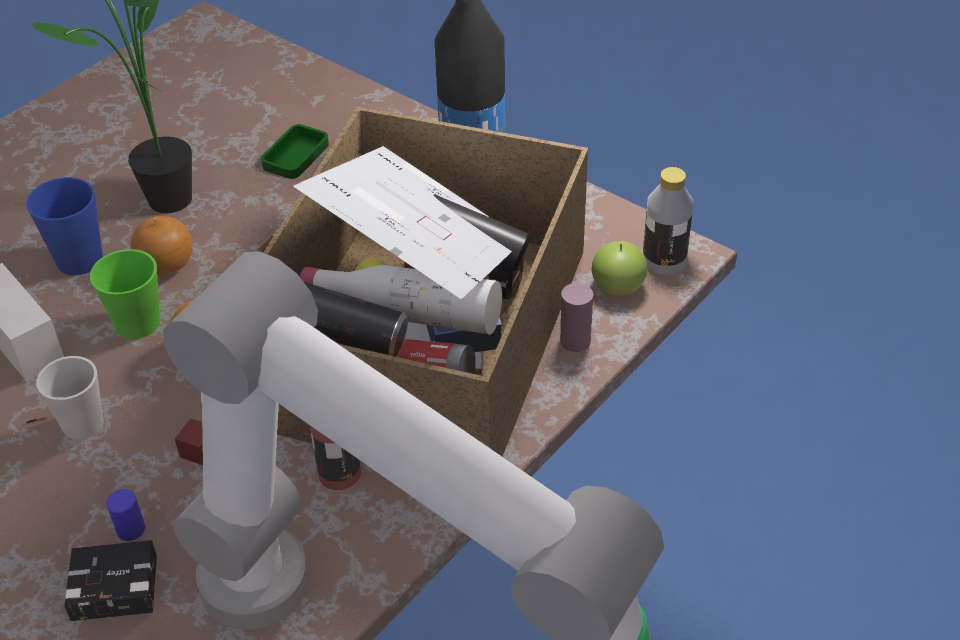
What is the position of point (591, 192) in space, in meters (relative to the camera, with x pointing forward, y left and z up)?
(1.822, -0.152, 0.174)

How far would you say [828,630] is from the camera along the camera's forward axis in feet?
7.730

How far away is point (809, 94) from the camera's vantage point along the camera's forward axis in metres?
3.489

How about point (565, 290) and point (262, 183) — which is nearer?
point (565, 290)

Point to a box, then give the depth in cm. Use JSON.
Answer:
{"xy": [111, 580], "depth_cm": 135.5}

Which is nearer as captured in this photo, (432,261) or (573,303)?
(432,261)

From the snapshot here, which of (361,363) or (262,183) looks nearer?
(361,363)

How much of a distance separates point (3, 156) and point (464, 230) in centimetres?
76.0

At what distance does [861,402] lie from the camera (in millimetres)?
2731

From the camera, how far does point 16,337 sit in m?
1.546

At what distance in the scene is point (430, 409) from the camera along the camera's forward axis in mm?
1043

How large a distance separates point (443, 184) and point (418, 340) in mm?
309

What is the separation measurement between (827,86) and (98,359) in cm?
243.3

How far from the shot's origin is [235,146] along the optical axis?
1.910m

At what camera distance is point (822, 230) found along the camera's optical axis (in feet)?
10.200

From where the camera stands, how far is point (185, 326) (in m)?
1.027

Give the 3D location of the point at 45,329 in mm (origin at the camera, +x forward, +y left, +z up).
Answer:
(1568, 510, -11)

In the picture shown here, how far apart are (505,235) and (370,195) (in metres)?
0.187

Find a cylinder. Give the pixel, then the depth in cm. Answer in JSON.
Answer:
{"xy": [576, 317], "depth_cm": 156.8}
